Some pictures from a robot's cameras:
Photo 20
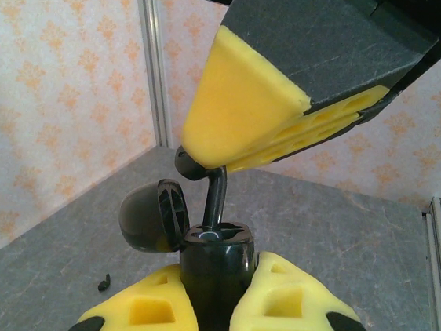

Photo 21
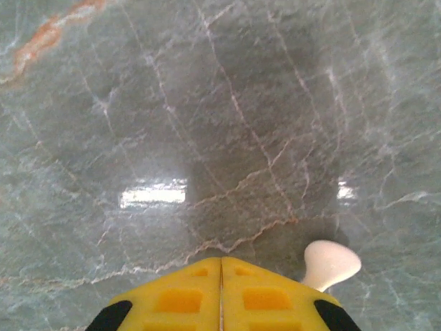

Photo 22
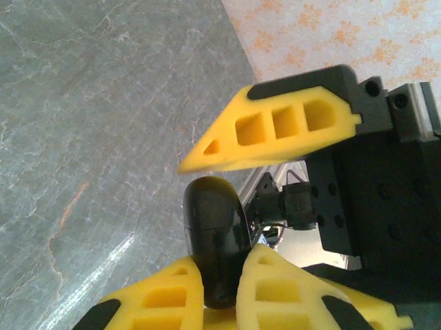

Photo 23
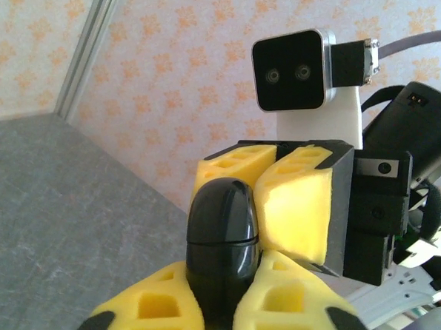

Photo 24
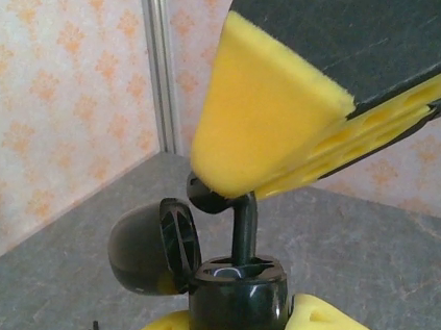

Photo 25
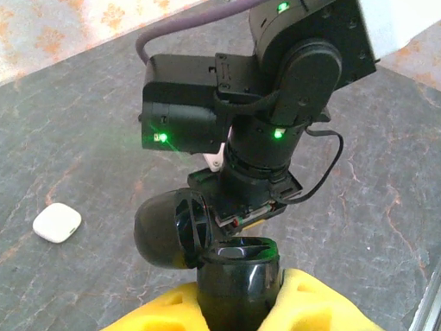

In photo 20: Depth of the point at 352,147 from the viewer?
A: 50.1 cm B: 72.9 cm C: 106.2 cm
B: 72.9 cm
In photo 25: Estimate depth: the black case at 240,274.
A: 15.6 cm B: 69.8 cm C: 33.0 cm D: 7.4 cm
D: 7.4 cm
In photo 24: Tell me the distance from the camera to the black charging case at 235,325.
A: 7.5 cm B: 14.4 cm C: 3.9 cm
A: 7.5 cm
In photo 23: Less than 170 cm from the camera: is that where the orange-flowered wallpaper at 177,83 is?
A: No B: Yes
B: Yes
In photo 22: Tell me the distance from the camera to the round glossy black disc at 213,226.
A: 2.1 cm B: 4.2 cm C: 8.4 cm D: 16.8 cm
C: 8.4 cm
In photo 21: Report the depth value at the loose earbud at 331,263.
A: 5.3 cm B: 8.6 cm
B: 8.6 cm
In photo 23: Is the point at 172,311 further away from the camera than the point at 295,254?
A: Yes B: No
B: No
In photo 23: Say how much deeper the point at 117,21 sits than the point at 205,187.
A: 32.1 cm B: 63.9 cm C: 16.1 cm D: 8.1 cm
B: 63.9 cm
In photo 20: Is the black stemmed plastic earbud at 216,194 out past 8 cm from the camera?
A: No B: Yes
B: Yes
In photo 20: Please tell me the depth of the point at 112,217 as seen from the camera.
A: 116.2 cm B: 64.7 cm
B: 64.7 cm
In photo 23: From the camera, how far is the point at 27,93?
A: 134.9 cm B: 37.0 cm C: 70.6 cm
C: 70.6 cm
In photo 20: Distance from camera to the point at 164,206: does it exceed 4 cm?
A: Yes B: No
A: Yes
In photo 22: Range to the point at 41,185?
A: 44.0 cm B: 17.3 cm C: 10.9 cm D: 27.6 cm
D: 27.6 cm
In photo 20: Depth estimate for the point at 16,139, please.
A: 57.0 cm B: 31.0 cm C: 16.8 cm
A: 57.0 cm
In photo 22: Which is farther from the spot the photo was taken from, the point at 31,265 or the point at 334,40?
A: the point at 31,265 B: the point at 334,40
B: the point at 334,40
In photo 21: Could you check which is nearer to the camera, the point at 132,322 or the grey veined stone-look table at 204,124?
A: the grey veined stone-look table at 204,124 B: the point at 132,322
B: the point at 132,322
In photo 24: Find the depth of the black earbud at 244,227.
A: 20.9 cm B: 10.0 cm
B: 10.0 cm
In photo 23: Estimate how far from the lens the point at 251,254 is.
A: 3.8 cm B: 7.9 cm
B: 7.9 cm
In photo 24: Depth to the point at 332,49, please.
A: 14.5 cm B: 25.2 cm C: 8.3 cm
C: 8.3 cm
